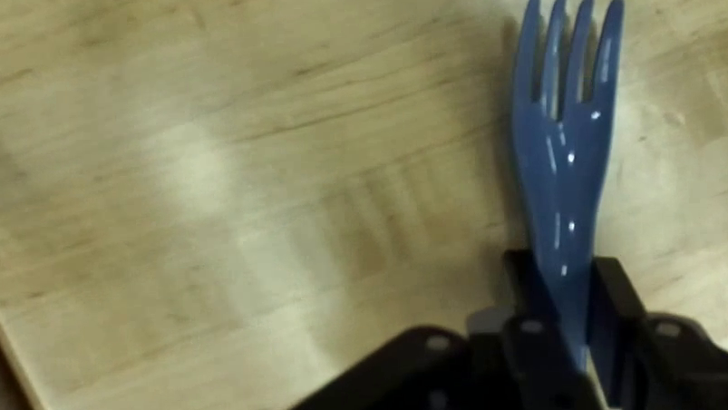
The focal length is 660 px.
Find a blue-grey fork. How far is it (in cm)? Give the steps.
Pixel: (560, 110)
Edges: (518, 174), (603, 183)
Size in pixels = sqrt((603 - 518)**2 + (183 - 174)**2) = 85 px
Actual size ~ 2.1 cm
Depth = focal length * actual size / size in pixels = 660 * 2.1 / 85 = 16.3 cm
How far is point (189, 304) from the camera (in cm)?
17.5
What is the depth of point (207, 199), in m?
0.17
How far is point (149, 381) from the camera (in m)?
0.18
